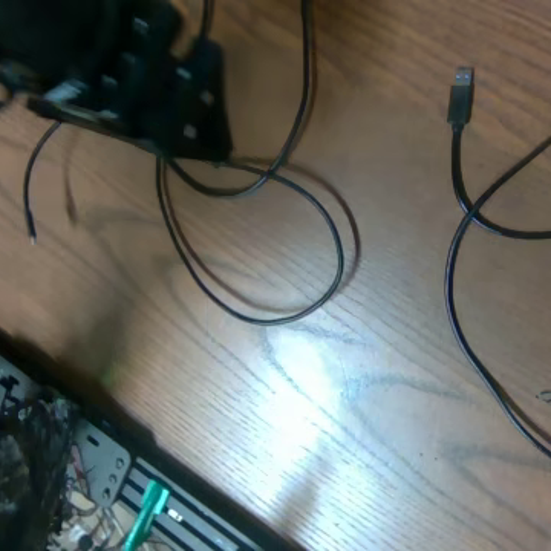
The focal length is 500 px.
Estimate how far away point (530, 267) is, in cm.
36.6
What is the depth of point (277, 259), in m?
0.431
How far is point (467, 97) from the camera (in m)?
0.367
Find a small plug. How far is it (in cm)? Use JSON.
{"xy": [461, 94], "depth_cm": 36.8}
